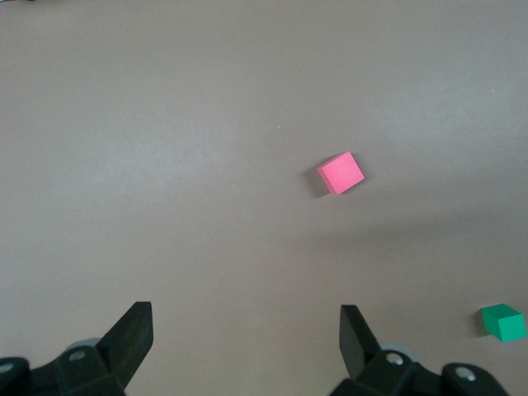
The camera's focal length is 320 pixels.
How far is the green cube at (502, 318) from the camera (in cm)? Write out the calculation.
Real size ≈ 7.0 cm
Edge pixels: (500, 305), (508, 341)
Size in pixels = √((508 − 500)² + (341 − 305)²) = 37 px
Distance = focal length × real size ÷ size in pixels = 320 × 7.0 ÷ 37 = 60.5 cm
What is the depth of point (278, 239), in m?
0.662
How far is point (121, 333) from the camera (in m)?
0.122
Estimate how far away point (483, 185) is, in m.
0.650
